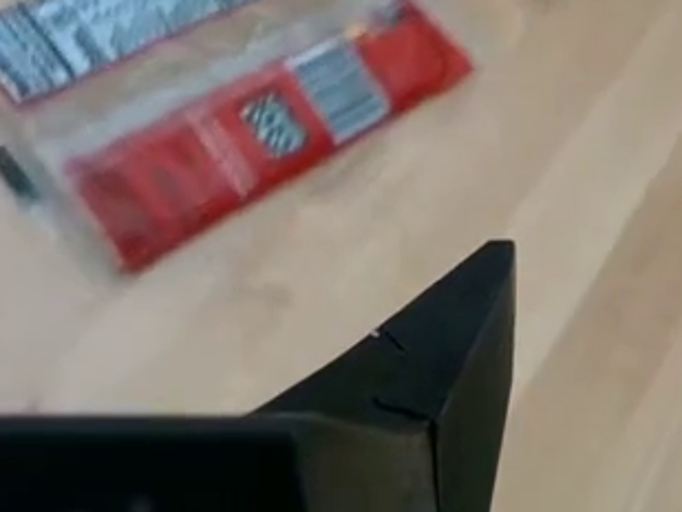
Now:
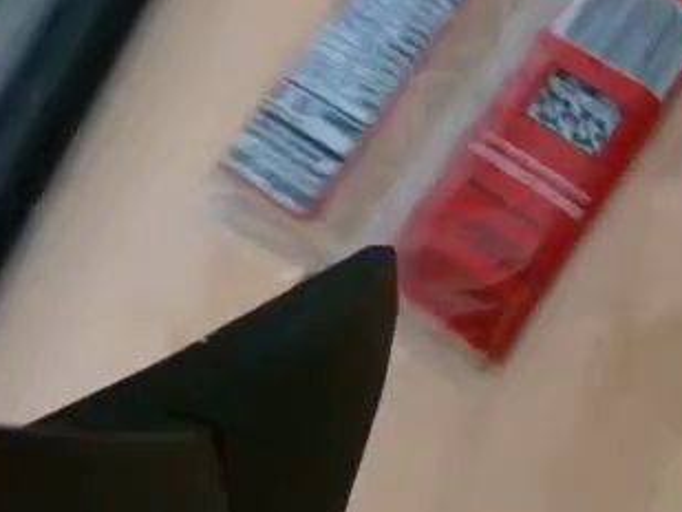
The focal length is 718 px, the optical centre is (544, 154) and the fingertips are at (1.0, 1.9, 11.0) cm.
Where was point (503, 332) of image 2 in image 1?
[146, 254]
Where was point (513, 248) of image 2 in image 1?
[184, 198]
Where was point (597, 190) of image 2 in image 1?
[263, 184]
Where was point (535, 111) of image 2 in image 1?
[247, 110]
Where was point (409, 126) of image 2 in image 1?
[142, 77]
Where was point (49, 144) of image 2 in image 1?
out of view
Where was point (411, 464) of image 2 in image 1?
[19, 325]
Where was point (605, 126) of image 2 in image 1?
[290, 145]
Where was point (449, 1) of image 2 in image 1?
[217, 4]
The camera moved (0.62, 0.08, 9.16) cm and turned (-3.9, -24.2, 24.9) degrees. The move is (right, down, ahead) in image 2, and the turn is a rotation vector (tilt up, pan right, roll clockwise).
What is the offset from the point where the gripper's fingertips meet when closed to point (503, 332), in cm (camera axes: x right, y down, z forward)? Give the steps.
Same point in image 1: (146, 254)
Lens distortion: small
With the camera's turn undone = (146, 254) rotated by (3.9, 24.2, -24.9) degrees = (535, 275)
Parallax in y = 275 - 332 = -57 px
Pixels from centre = 275 - 154 = 121 px
Depth = (focal length * move down - pixels from centre * move ahead) / parallax = (718 * 0.08 - 121 * 9.16) / (-57) = (57.44 - 1108.36) / (-57) = -1050.92 / (-57) = 18.4 cm
Right of the camera = (x - centre x) * depth / focal length = (503 - 544) * 18.4 / 718 = -1.1 cm
Down from the camera = (y - centre y) * depth / focal length = (332 - 154) * 18.4 / 718 = 4.6 cm
Offset = (right, down, depth) - fingertips = (-1.1, 4.6, 18.4) - (1.0, 1.9, 11.0) = (-2.1, 2.7, 7.4) cm
Between the fingers? no
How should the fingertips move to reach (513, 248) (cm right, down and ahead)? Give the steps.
Same point in image 1: (184, 198)
Lens distortion: small, but the point shifts too little to triangulate reliably
Depth ~ 19.3 cm
Right of the camera = (x - centre x) * depth / focal length = (513 - 544) * 19.3 / 718 = -0.8 cm
Down from the camera = (y - centre y) * depth / focal length = (248 - 154) * 19.3 / 718 = 2.5 cm
Offset = (right, down, depth) - fingertips = (-0.8, 2.5, 19.3) - (1.0, 1.9, 11.0) = (-1.8, 0.6, 8.3) cm
Between the fingers? no
